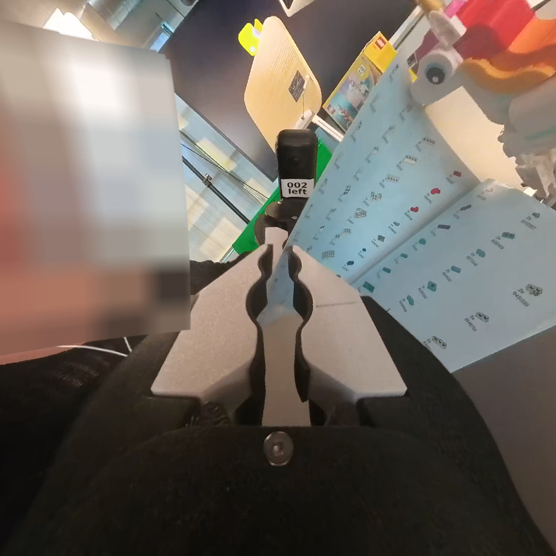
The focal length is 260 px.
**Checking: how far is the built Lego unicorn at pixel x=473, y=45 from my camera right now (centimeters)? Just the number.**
10.2

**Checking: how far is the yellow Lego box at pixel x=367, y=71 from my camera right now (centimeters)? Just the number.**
44.1

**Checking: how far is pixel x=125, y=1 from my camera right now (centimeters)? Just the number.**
201.8

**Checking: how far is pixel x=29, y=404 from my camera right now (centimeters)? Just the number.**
24.8

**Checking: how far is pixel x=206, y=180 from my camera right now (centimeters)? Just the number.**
112.2

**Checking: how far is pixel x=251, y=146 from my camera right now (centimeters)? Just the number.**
163.5

